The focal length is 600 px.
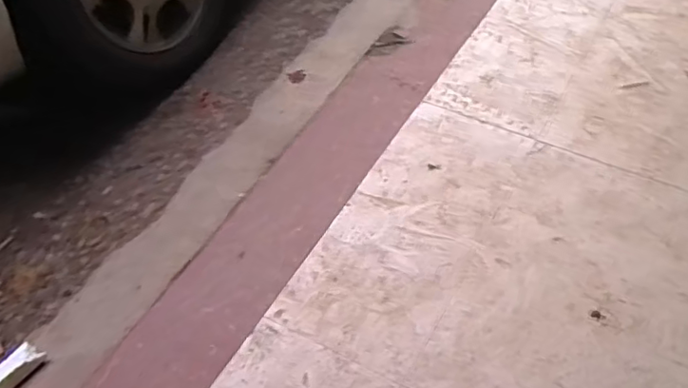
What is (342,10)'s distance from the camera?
179.4 centimetres

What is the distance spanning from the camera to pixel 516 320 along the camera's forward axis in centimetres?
104.4

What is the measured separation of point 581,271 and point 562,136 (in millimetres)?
336

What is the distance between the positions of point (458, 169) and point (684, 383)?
610 millimetres

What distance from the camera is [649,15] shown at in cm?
151.1

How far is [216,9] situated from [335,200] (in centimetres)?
82.1

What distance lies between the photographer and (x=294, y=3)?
1.94 meters

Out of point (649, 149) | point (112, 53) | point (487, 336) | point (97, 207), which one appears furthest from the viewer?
point (112, 53)

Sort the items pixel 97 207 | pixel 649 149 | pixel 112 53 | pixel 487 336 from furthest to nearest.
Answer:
pixel 112 53 → pixel 97 207 → pixel 649 149 → pixel 487 336

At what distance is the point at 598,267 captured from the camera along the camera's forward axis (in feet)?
3.54

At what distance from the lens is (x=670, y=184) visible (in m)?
1.16

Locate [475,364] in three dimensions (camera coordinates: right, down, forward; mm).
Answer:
(228, 295, 1002)

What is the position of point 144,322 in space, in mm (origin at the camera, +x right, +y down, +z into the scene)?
(-360, 240, 1169)

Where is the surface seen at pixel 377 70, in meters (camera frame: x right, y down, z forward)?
(0.089, -0.300, 1.492)

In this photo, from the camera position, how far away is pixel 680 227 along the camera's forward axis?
107.8 centimetres

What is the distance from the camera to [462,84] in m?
1.43

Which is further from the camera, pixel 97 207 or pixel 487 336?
pixel 97 207

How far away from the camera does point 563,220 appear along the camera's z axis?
3.810 feet

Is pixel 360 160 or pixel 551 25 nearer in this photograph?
pixel 360 160

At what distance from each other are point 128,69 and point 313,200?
2.301 feet

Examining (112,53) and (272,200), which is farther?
(112,53)

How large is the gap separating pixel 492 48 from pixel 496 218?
0.53m

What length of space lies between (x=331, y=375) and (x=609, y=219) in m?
0.61
